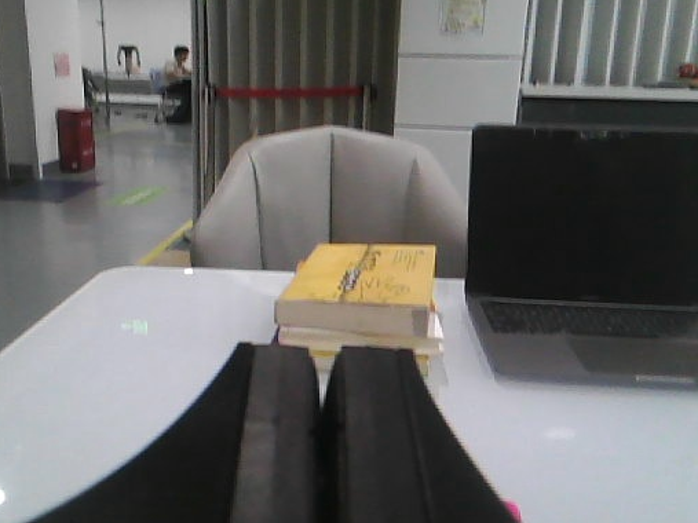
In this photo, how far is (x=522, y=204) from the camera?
2.675 ft

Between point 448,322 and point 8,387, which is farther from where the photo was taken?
point 448,322

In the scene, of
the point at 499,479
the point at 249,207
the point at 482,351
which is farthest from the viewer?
the point at 249,207

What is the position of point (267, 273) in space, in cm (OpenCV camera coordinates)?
(-11.0, 1.6, 91.0)

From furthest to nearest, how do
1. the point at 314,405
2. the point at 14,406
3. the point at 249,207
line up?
the point at 249,207 → the point at 14,406 → the point at 314,405

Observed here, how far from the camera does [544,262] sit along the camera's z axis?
2.697 ft

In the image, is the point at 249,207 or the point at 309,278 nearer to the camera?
the point at 309,278

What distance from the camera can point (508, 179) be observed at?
2.666 ft

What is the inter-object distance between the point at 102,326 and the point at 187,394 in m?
0.186

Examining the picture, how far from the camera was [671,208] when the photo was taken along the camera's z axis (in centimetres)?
81.3

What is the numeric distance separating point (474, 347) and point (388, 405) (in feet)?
2.046

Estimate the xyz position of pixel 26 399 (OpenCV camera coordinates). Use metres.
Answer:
(-0.269, 0.115, 0.562)

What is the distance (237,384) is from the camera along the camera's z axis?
0.335 ft

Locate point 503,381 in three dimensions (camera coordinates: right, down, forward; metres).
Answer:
(0.141, 0.110, 0.629)

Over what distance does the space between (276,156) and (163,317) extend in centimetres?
49.2

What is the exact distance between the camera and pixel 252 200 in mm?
1144

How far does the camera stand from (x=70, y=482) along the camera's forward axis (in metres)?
0.460

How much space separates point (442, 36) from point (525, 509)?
3.000 metres

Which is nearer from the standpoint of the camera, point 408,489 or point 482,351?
point 408,489

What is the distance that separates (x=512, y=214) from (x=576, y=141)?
112mm

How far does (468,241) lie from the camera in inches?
32.39

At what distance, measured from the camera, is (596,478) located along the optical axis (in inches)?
19.25

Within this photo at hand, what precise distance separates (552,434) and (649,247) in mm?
369
